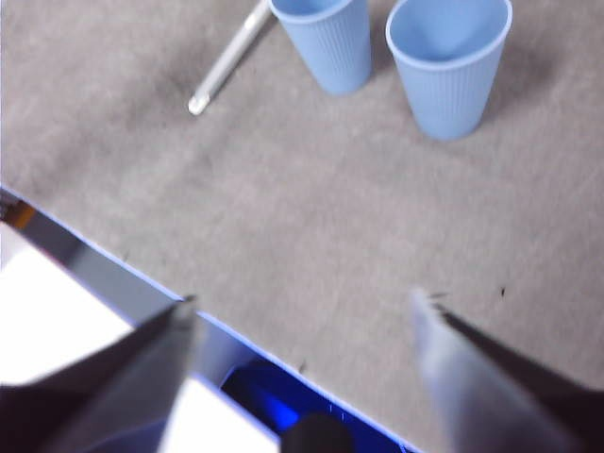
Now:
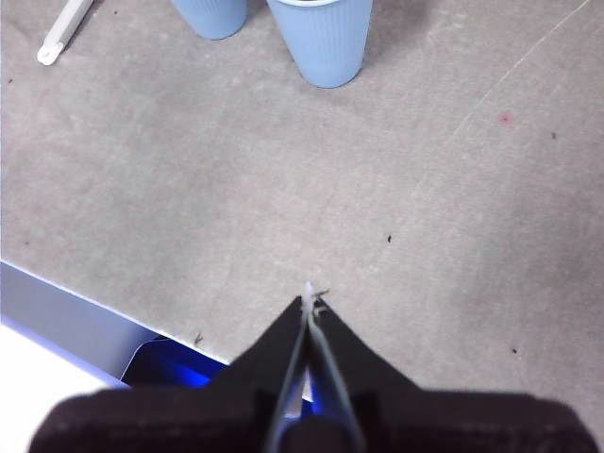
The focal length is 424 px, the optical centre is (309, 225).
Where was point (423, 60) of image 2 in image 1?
[545, 117]
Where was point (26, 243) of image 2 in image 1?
[164, 263]
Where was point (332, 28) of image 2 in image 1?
[458, 86]
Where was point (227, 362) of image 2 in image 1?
[329, 395]
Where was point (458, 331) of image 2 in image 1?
hidden
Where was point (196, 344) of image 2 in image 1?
[301, 372]
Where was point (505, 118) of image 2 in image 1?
out of view
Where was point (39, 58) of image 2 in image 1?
[189, 108]
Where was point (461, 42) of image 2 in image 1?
[588, 101]
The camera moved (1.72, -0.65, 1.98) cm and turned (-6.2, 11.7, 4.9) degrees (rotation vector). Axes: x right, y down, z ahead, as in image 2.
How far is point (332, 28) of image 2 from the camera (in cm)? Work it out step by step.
Same point in image 1: (458, 86)
Lens distortion: small
Without the rotation = (458, 86) rotated by (6.2, -11.7, -4.9) degrees = (356, 32)
Disparity in x = 356 - 332 = 24 px
Pixels from centre = 356 - 309 = 47 px
Depth = (focal length × move right - pixels from centre × move ahead) / disparity = (424 × 1.72 - 47 × 1.98) / 24 = (729.28 - 93.06) / 24 = 636.22 / 24 = 26.5 cm
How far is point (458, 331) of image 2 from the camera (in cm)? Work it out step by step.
Same point in image 1: hidden, so can't triangulate
Estimated depth ≈ 29.7 cm
